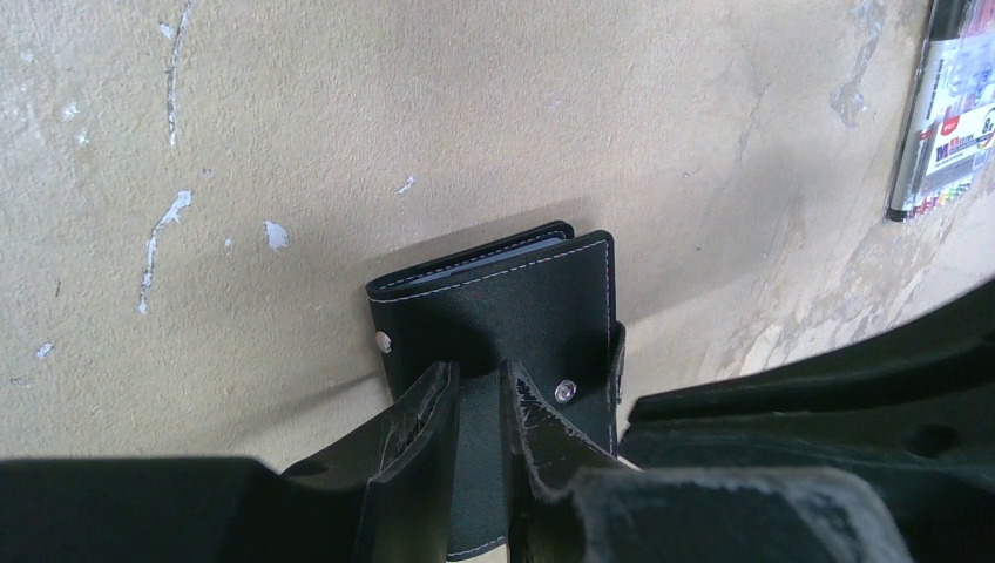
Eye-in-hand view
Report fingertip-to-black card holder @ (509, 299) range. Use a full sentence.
Distance from the claw tips to the black card holder @ (509, 299) is estimated at 2.4 cm.
